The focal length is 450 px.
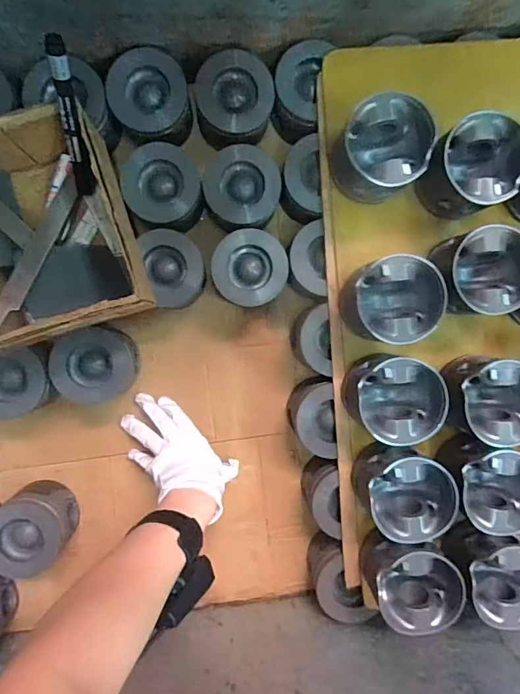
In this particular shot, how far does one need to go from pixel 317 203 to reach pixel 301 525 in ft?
1.412

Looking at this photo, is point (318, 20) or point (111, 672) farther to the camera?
point (318, 20)

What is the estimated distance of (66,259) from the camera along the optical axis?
1.564ft

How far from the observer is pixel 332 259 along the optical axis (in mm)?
514

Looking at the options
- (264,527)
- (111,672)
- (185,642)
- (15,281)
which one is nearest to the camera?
(111,672)

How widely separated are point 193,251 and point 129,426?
0.240 meters

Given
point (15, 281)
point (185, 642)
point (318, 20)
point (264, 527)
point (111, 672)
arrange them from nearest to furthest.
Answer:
point (111, 672) < point (15, 281) < point (318, 20) < point (185, 642) < point (264, 527)

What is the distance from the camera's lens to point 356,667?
0.487m

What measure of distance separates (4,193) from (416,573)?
0.596 metres

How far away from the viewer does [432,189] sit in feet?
1.589

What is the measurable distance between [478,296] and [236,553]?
448mm

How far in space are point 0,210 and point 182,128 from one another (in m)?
0.226

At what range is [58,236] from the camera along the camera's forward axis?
470 mm

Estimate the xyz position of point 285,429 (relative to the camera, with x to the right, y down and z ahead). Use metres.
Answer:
(0.035, 0.113, 0.614)

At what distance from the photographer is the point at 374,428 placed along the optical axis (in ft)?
1.513

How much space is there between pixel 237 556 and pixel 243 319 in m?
0.323

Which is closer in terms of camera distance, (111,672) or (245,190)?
(111,672)

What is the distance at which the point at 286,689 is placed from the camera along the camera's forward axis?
1.534ft

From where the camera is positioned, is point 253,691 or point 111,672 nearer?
point 111,672

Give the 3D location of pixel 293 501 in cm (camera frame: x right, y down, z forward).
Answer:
(4.7, 21.5, 62.3)

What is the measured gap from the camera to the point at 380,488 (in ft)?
1.637

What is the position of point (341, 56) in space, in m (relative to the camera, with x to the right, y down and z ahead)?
(0.089, -0.318, 0.490)

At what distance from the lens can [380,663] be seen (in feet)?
1.601
